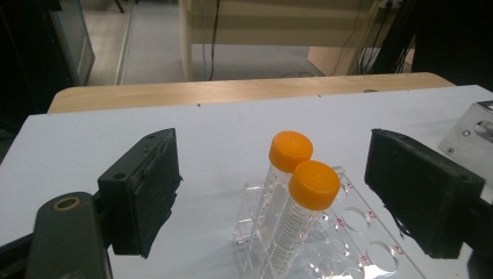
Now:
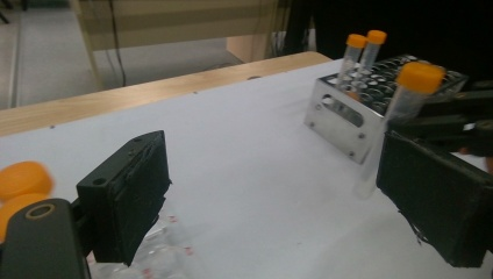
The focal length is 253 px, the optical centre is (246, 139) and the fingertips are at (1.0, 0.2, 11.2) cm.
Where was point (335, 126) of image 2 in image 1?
[487, 157]
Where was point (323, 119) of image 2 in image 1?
[470, 147]
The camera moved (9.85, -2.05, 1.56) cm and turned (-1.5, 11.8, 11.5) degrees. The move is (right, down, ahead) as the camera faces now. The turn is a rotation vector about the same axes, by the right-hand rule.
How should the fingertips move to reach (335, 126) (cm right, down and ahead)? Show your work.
Match in image 1: (487, 157)
Lens distortion: small
With the camera's turn undone = (487, 157) rotated by (1.5, -11.8, -11.5) degrees = (402, 112)
Shift in x = 402 - 335 = 67 px
Pixels from centre = 402 - 246 = 156 px
Depth = (focal length * move right - pixels from centre * move ahead) / shift = (253 * 9.85 - 156 * 1.56) / 67 = (2492.05 - 243.36) / 67 = 2248.69 / 67 = 33.6 cm
Right of the camera = (x - centre x) * depth / focal length = (335 - 246) * 33.6 / 253 = 11.8 cm
Down from the camera = (y - centre y) * depth / focal length = (126 - 139) * 33.6 / 253 = -1.7 cm
Offset = (right, down, depth) - fingertips = (11.8, -1.7, 33.6) - (1.0, 0.2, 11.2) = (10.8, -1.9, 22.4) cm
Between the fingers? no
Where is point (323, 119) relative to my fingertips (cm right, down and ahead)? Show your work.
Match in image 1: (470, 147)
Lens distortion: small
With the camera's turn undone = (470, 147) rotated by (1.5, -11.8, -11.5) degrees = (388, 106)
Shift in x = 388 - 323 = 65 px
Pixels from centre = 388 - 246 = 142 px
Depth = (focal length * move right - pixels from centre * move ahead) / shift = (253 * 9.85 - 142 * 1.56) / 65 = (2492.05 - 221.52) / 65 = 2270.53 / 65 = 34.9 cm
Right of the camera = (x - centre x) * depth / focal length = (323 - 246) * 34.9 / 253 = 10.6 cm
Down from the camera = (y - centre y) * depth / focal length = (119 - 139) * 34.9 / 253 = -2.8 cm
Offset = (right, down, depth) - fingertips = (10.6, -2.8, 34.9) - (1.0, 0.2, 11.2) = (9.6, -3.0, 23.7) cm
Between the fingers? no
